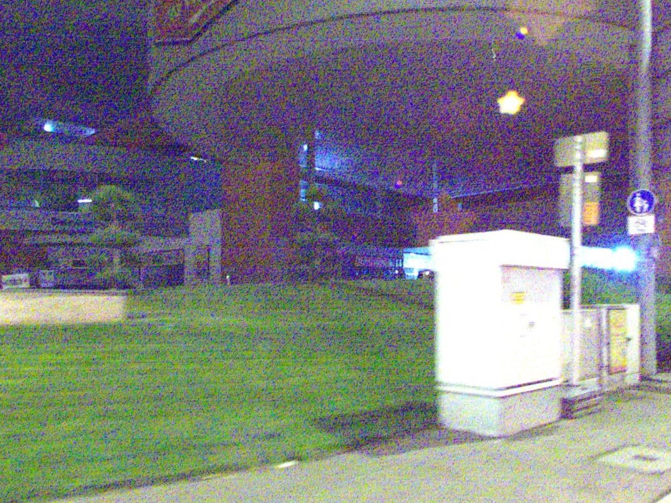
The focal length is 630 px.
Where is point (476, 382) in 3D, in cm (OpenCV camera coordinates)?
(135, 122, 607)

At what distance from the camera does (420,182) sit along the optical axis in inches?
2309

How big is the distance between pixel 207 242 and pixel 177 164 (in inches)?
290

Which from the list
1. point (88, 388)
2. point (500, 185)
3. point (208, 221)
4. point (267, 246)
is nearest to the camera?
point (88, 388)

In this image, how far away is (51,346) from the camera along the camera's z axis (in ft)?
21.2

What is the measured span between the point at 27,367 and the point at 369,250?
155ft

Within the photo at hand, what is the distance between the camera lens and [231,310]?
11.7 m

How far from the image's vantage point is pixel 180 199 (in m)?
54.6

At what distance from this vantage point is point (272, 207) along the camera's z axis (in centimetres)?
4710

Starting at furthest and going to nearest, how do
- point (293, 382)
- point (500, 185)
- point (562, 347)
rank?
point (500, 185) → point (562, 347) → point (293, 382)

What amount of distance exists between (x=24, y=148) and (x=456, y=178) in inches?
1416

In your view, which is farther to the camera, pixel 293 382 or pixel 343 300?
pixel 343 300

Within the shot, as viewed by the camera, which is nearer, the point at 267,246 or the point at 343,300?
the point at 343,300

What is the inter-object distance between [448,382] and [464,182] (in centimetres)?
5357

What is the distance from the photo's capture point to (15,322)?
7.41m

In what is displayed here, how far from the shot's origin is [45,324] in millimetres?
7212

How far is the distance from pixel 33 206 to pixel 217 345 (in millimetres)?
46847

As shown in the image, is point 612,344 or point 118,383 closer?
point 118,383

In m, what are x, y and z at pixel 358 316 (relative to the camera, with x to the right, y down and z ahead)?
(0.42, 1.19, 11.91)

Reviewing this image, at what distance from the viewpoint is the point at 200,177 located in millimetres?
56301

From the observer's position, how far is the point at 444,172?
2122 inches

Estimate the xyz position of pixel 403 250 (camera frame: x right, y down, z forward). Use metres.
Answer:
(5.99, -0.03, 56.19)

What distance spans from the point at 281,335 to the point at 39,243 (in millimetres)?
59645
